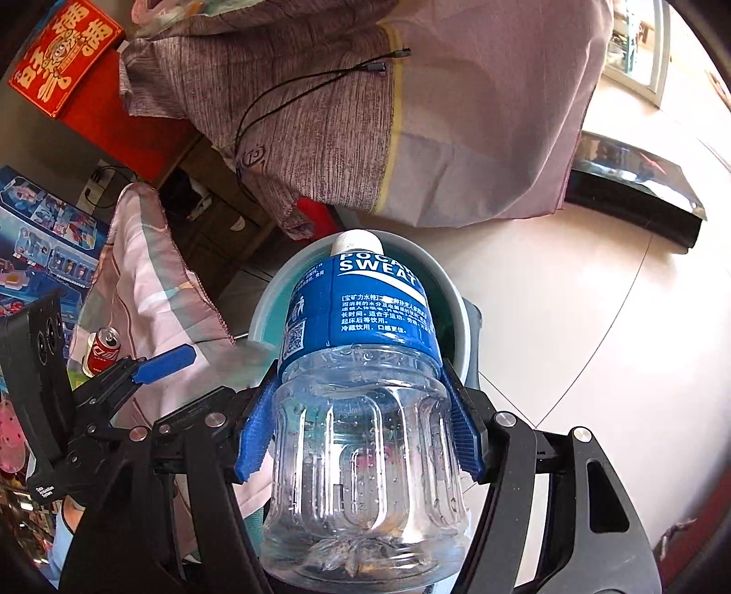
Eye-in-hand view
(1) Compute the depth of the empty Pocari Sweat bottle at column 366, row 389 in camera coordinates. Roughly is fine. Don't use digits.
Solution: Eight centimetres
(2) How far is it from the empty Pocari Sweat bottle at column 366, row 389 over to the spot at column 285, row 508? Roughly is fine. Don't use digits.
Solution: Five centimetres
(3) depth of the spot at column 358, row 429
Roughly is fine. Don't use digits.
Solution: Eight centimetres
(4) In the actual world, the spot at column 160, row 373 is how far from the spot at column 358, row 429? Roughly is fine. Don't use digits.
Solution: Nineteen centimetres
(5) From this vantage point, how far off is the spot at column 394, row 357? Roughly is fine. Don't use digits.
Solution: Nine centimetres
(6) Give the depth of the spot at column 160, row 373 relative to the camera. Roughly is fine. Don't use digits.
Solution: Eighteen centimetres
